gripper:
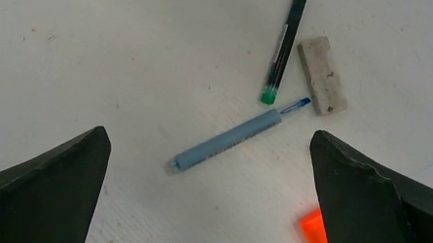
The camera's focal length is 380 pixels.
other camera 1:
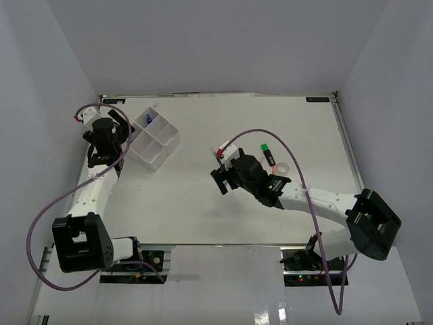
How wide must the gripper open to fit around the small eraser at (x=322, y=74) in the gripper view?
2.1 cm
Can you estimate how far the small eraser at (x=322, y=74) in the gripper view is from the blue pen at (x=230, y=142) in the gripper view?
7.9 cm
